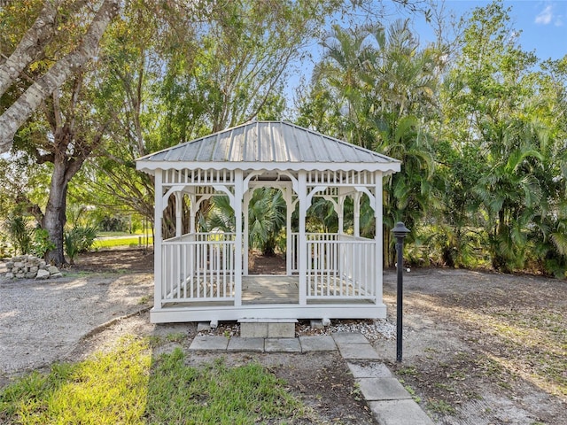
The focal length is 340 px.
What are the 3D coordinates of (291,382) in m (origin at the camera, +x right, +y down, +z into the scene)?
(0.08, 1.75, 3.53)

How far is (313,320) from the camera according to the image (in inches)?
208

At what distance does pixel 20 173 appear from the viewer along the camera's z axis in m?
11.0

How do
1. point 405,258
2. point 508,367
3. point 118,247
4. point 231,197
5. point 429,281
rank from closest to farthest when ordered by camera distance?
point 508,367 < point 231,197 < point 429,281 < point 405,258 < point 118,247

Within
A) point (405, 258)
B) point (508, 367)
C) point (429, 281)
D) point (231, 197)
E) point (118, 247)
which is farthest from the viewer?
point (118, 247)

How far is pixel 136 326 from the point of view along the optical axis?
5.20 metres

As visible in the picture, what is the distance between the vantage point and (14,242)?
450 inches

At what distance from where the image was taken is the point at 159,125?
12.1 meters

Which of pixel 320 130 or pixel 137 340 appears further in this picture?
pixel 320 130

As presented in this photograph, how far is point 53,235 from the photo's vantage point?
413 inches

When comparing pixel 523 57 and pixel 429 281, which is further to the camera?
pixel 523 57

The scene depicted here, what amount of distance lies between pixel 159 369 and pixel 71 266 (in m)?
9.14

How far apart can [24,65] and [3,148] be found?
1.16 m

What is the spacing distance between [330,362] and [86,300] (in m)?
5.21

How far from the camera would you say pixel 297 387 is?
342cm

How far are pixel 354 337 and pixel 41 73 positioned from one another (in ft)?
31.3

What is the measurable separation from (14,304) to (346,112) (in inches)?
398

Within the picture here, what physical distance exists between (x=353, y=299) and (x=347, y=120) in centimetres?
732

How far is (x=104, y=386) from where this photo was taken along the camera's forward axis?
3303 millimetres

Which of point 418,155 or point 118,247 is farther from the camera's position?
point 118,247

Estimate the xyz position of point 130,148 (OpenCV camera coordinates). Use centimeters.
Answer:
(-515, -217, 1155)

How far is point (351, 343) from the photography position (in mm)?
4562

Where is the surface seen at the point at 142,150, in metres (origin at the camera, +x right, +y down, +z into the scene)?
(-4.65, -2.02, 11.27)
